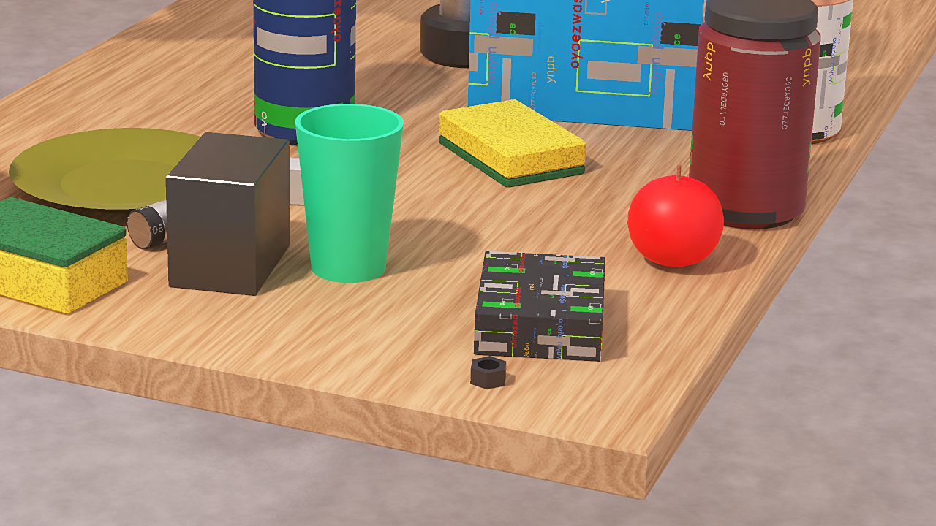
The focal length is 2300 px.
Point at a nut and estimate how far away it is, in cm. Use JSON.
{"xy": [488, 372], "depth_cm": 127.8}
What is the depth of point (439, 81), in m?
1.77
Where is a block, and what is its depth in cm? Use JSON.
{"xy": [228, 213], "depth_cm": 137.1}
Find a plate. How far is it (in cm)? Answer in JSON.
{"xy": [102, 167], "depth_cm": 156.9}
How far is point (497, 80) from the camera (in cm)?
168.4
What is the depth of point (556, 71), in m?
1.68
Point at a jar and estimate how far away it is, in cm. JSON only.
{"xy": [755, 108], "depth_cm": 147.0}
